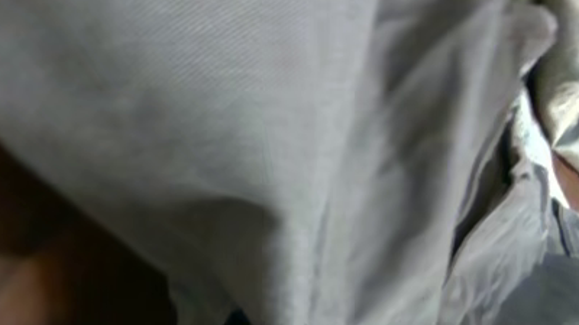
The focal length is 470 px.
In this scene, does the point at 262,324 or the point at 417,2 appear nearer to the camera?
the point at 262,324

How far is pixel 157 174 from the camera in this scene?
11.1cm

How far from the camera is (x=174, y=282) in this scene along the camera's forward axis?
0.12m

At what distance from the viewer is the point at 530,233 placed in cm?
25.7

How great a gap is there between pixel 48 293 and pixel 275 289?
0.157 ft

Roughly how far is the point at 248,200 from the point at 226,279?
0.02 metres

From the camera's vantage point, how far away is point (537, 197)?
259 mm

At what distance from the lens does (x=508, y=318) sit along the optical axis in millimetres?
217

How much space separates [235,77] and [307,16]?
42mm

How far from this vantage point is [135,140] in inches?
4.29

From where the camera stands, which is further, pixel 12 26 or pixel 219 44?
pixel 219 44

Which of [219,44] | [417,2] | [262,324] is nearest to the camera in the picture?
[262,324]

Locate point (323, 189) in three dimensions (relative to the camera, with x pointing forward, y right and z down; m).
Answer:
(0.142, 0.010, 0.008)

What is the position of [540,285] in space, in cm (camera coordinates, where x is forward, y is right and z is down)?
(24.7, 12.9, 6.4)

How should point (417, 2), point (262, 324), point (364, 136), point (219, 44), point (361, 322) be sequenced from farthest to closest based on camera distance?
point (417, 2), point (364, 136), point (361, 322), point (219, 44), point (262, 324)

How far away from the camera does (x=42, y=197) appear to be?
0.10 metres

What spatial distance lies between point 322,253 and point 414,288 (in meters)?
0.04

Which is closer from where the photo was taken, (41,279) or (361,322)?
(41,279)

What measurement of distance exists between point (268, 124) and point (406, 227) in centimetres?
6.5

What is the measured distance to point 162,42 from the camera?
0.11 metres

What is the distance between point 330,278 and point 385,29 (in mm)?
103

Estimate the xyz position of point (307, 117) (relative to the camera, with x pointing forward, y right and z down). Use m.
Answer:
(0.139, 0.005, -0.013)

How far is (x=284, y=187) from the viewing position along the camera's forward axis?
0.12 meters
